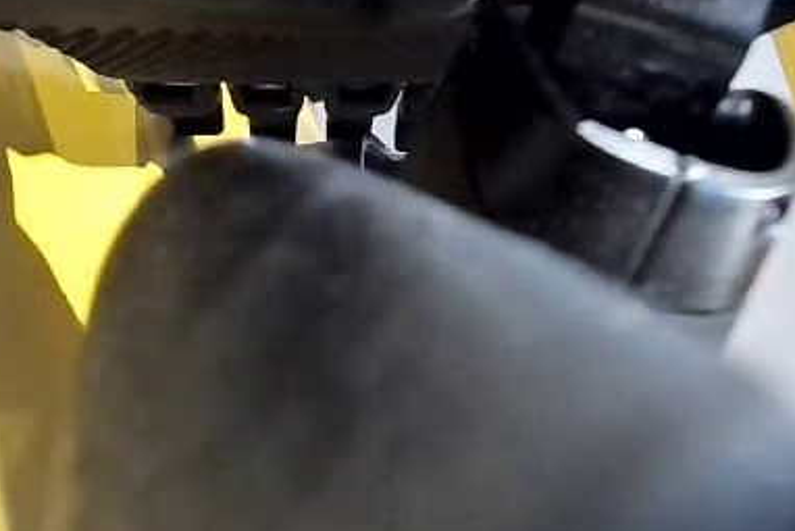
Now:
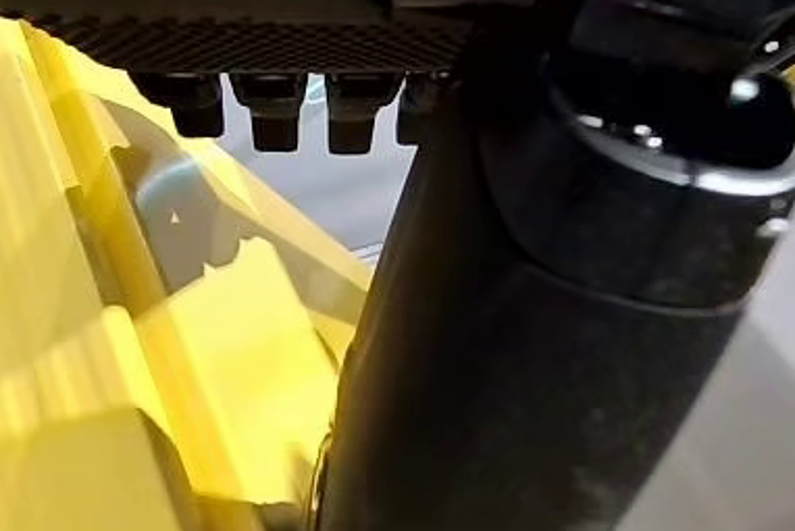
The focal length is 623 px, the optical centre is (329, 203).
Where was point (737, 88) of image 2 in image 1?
on the gripper
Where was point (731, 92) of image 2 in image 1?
on the gripper
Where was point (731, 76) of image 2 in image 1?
on the gripper
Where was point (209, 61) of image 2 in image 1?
on the gripper
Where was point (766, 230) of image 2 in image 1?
on the gripper
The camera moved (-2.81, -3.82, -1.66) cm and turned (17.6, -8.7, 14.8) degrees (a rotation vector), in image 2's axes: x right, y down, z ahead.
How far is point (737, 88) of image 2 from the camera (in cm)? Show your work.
In image 1: it moves with the camera, so can't triangulate
Depth ≈ 5.5 cm
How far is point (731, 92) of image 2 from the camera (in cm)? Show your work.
In image 1: it moves with the camera, so can't triangulate
Depth ≈ 5.5 cm
